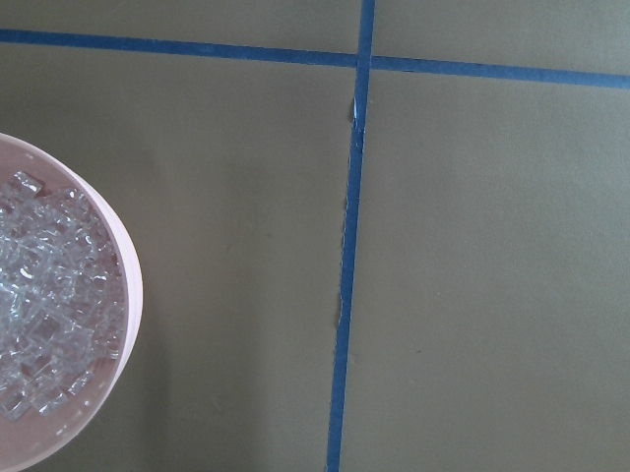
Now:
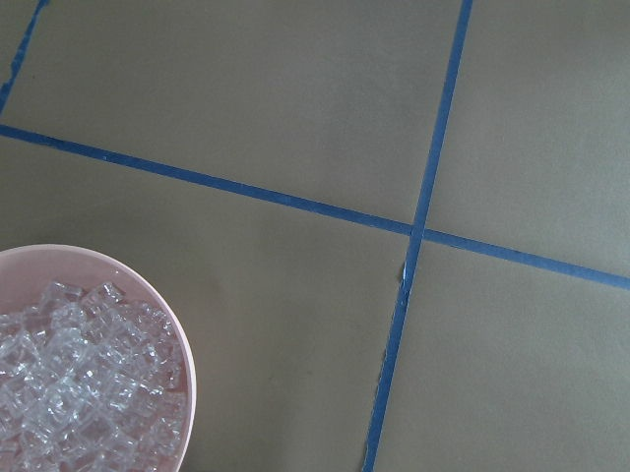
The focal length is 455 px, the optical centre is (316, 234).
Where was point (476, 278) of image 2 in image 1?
[436, 103]
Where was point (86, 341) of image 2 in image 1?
[8, 238]
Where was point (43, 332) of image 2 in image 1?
out of view
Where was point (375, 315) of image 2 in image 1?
[329, 162]
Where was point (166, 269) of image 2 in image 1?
[90, 153]
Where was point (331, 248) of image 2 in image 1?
[268, 96]
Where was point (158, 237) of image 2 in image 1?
[73, 118]
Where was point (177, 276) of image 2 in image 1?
[104, 158]
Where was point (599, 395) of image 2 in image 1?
[581, 206]
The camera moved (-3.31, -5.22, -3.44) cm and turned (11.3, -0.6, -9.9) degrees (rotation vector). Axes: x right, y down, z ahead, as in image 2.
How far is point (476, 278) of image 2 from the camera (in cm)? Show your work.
Same point in image 1: (436, 103)
Lens distortion: small
With the camera's turn undone = (436, 103) rotated by (-11.3, 0.6, 9.9) degrees = (450, 217)
Parallax in y = 217 − 278 = -61 px
Pixels from centre = 217 − 234 = -17 px
Depth = (focal length × move down − pixels from centre × move ahead) / parallax = (455 × (-5.22) − (-17) × (-3.44)) / (-61) = (-2375.1 − 58.48) / (-61) = -2433.58 / (-61) = 39.9 cm
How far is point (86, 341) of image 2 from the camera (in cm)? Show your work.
Same point in image 1: (8, 238)
Lens distortion: small
With the camera's turn undone = (8, 238) rotated by (-11.3, 0.6, 9.9) degrees = (8, 275)
Parallax in x = 8 − 86 = -78 px
Pixels from centre = 8 − 316 = -308 px
Depth = (focal length × move right − pixels from centre × move ahead) / parallax = (455 × (-3.31) − (-308) × (-3.44)) / (-78) = (-1506.05 − 1059.52) / (-78) = -2565.57 / (-78) = 32.9 cm
